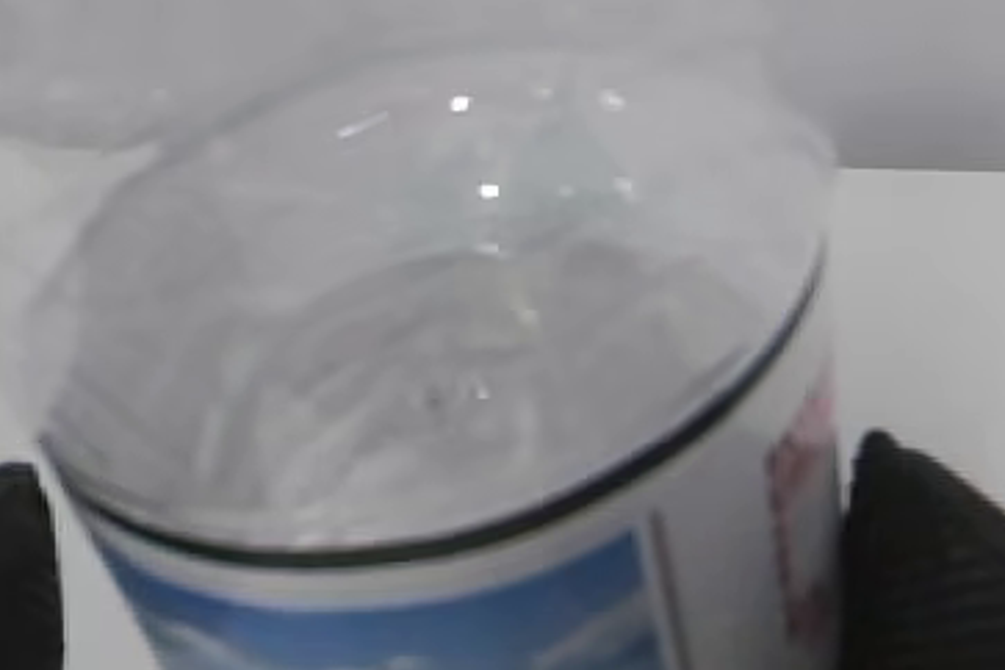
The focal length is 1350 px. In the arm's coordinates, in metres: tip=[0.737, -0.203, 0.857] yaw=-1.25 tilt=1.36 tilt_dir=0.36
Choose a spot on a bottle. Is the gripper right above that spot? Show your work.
Bottle: at (455, 646)
Spot straight below the gripper: below the picture
Error right in the picture ≈ 0.004 m
Error up in the picture ≈ -0.028 m (as if seen from straight overhead; perspective puts the point's pixel above the landing spot)
Picture right, in the arm's axes = (cos(yaw), sin(yaw)) = (cos(-1.25), sin(-1.25)) = (0.315, -0.949)
Picture up, in the arm's axes = (-sin(yaw), cos(yaw)) = (0.949, 0.315)
Move = error right · picture right + error up · picture up = 0.004 · (0.315, -0.949) + (-0.028) · (0.949, 0.315) = (-0.025, -0.013) m
Goal = tip + move = (0.737, -0.203) + (-0.025, -0.013) = (0.712, -0.216) m
Distance to move = √((-0.025)² + (-0.013)²) = 0.028 m
Lined up (within 0.02 m)? 0.028 ≥ 0.02, so no
